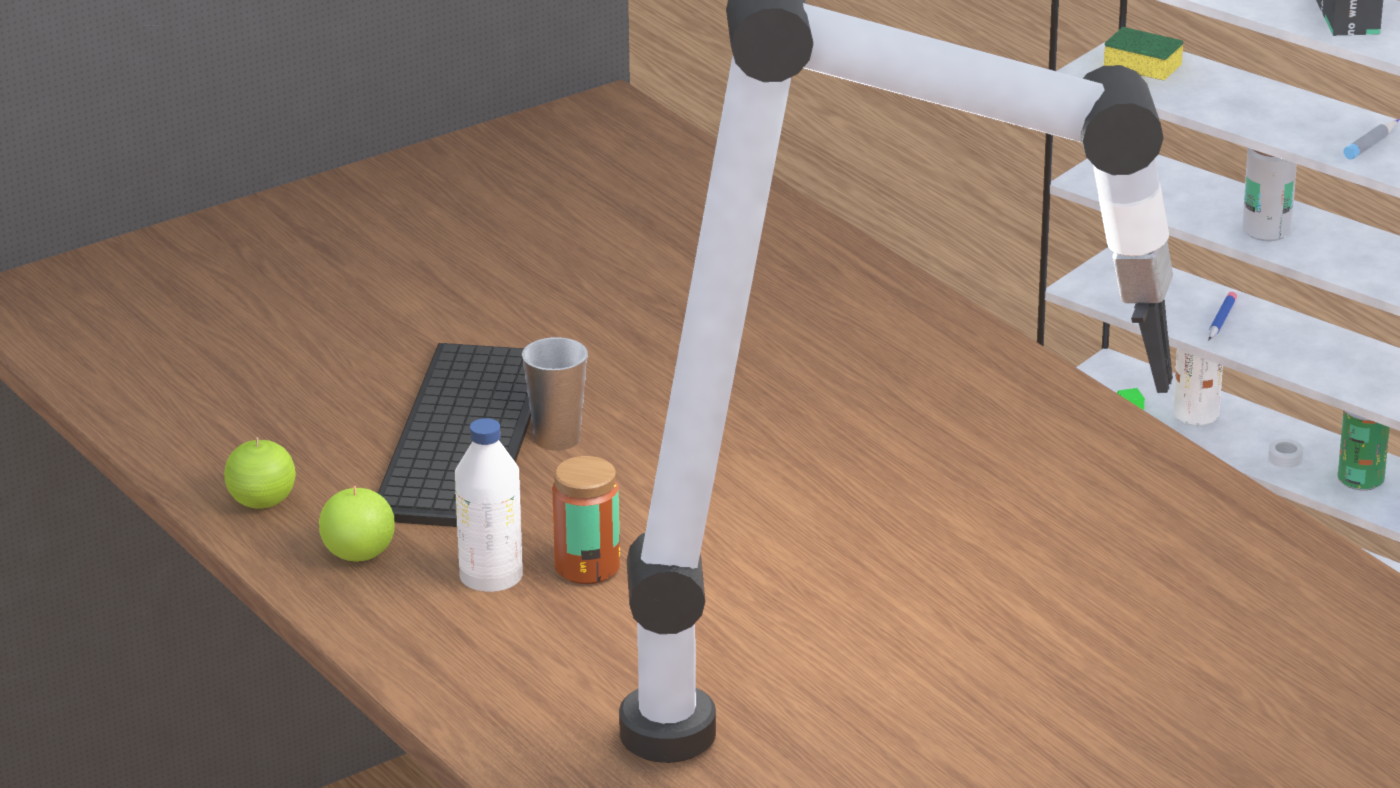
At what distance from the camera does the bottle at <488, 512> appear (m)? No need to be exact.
approximately 3.9 m
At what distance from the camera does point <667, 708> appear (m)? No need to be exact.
approximately 3.7 m
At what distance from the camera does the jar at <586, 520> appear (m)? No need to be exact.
approximately 3.9 m
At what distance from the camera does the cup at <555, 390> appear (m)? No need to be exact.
approximately 4.1 m
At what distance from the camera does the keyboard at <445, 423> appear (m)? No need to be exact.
approximately 4.2 m
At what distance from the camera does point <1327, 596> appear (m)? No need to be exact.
approximately 3.9 m
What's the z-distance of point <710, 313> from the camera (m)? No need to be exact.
approximately 3.4 m
